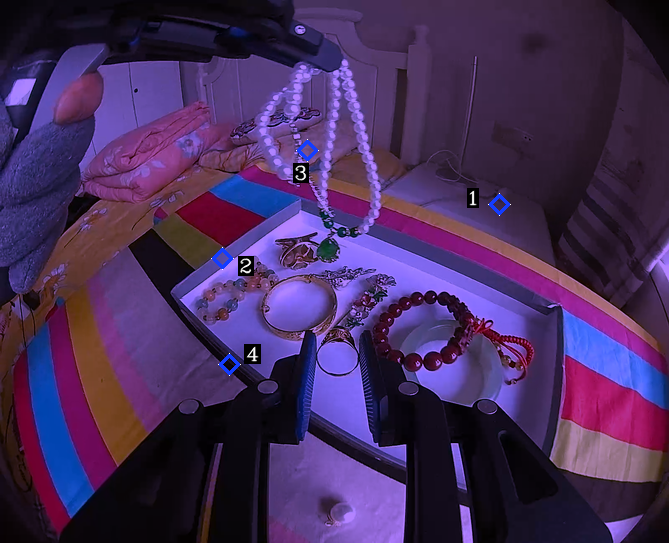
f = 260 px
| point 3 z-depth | 77.6 cm |
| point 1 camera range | 67.3 cm |
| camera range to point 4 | 17.0 cm |
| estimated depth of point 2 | 21.3 cm |
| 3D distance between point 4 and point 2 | 9.4 cm |
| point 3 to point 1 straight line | 64.5 cm |
